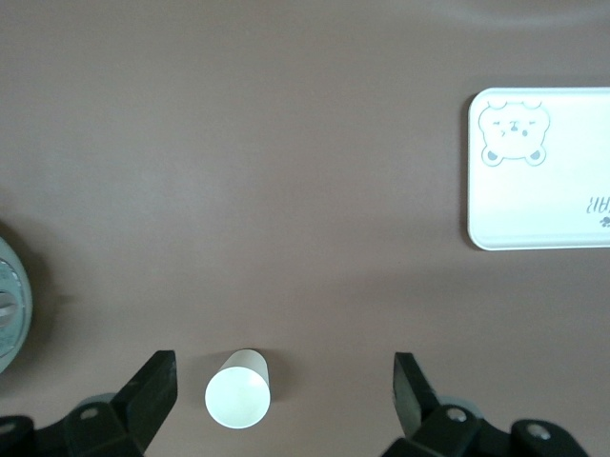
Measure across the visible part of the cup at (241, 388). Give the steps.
Actual size ≈ 7.4 cm
Edge pixels: (206, 388), (269, 388)
Size in pixels = 269 − 206 = 63 px
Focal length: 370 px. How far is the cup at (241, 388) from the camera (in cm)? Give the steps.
Distance from the camera = focal length × actual size / size in pixels = 370 × 7.4 / 63 = 43.5 cm
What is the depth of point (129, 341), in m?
0.509
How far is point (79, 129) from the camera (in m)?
0.486
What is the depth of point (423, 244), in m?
0.516
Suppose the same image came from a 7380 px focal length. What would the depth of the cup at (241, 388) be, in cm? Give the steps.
Distance from the camera = focal length × actual size / size in pixels = 7380 × 7.4 / 63 = 866.9 cm
